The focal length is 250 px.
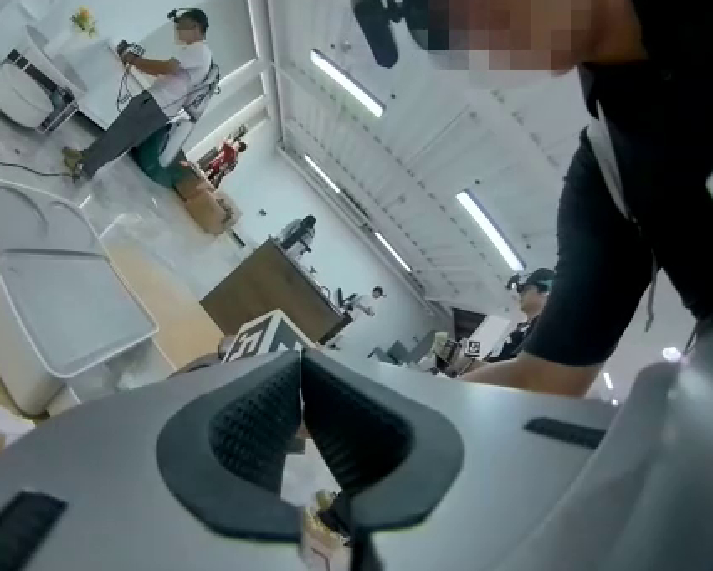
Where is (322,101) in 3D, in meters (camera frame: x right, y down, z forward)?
(-0.426, -2.820, 3.193)

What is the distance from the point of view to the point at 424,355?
529.5 centimetres

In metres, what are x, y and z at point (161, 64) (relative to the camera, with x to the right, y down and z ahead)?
(-1.185, -1.368, 0.877)

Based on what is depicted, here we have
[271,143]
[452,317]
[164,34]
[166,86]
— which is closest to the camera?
[166,86]

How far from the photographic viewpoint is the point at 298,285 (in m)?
1.078

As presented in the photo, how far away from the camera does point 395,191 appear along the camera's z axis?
13.608 ft

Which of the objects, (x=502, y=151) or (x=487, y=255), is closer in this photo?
(x=502, y=151)

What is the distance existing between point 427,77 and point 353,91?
2.810ft

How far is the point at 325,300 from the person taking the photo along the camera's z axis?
3.632 feet

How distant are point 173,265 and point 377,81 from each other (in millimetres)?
3003

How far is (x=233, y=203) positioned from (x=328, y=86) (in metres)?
2.523

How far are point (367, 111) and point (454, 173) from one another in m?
1.466

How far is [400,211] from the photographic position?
4.588 m

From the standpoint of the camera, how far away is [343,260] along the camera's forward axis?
16.478 feet

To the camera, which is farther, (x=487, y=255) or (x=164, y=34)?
(x=487, y=255)

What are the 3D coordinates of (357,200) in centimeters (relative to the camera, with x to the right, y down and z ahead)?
(5.2, -168.6, 483.3)

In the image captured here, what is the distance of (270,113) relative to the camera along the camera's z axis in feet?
12.974

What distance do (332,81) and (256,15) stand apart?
147.4cm

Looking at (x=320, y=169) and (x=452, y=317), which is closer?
(x=320, y=169)

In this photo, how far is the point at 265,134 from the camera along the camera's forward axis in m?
4.233

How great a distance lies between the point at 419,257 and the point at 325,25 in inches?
171.86

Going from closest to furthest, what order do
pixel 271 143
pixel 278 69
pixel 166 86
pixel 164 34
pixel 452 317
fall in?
pixel 166 86 → pixel 164 34 → pixel 278 69 → pixel 271 143 → pixel 452 317

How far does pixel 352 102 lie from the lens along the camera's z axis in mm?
3050
